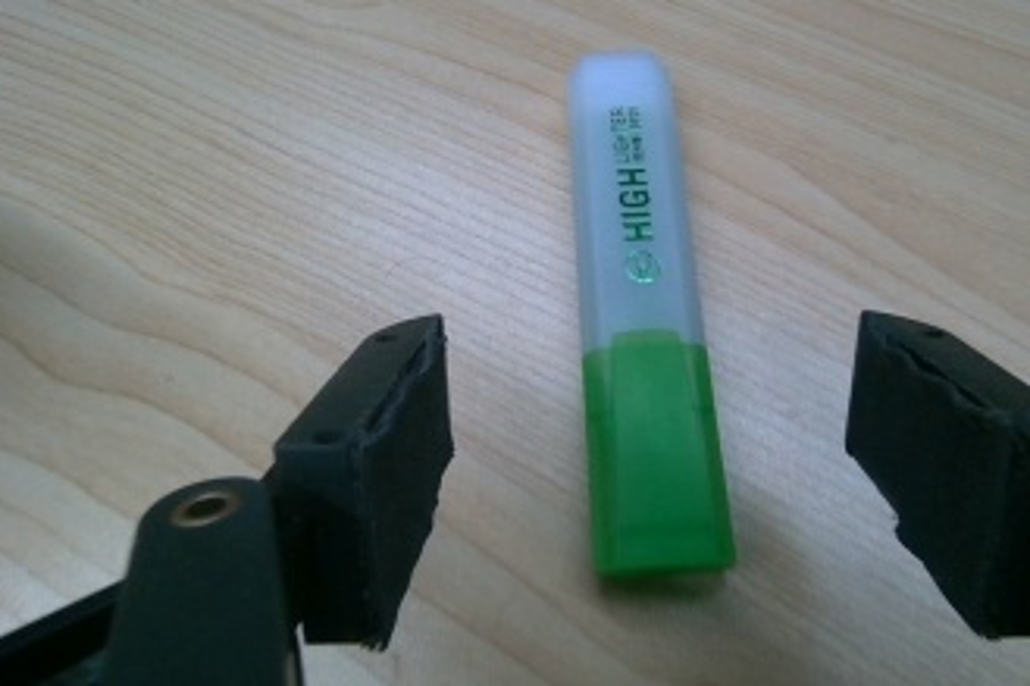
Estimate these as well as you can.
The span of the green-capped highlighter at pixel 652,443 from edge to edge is 0.02 m.
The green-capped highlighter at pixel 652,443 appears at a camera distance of 0.12 m.
